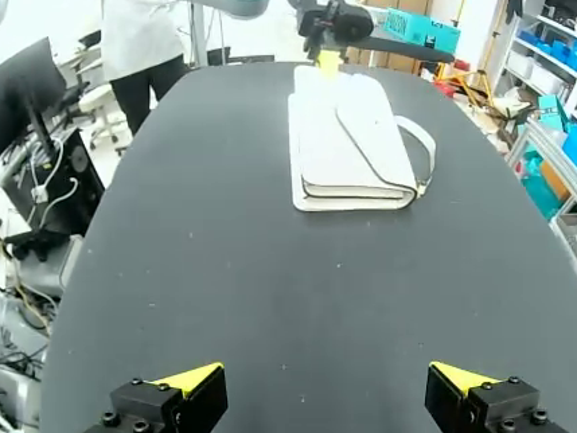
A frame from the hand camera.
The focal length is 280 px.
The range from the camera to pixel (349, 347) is 21 cm.
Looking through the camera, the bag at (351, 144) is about 30 cm away.
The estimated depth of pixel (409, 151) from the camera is 42 cm.
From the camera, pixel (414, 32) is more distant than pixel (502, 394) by 107 cm.
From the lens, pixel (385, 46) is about 117 cm away.
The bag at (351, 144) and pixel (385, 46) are 123 cm apart.
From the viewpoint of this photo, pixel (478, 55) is 250 cm away.
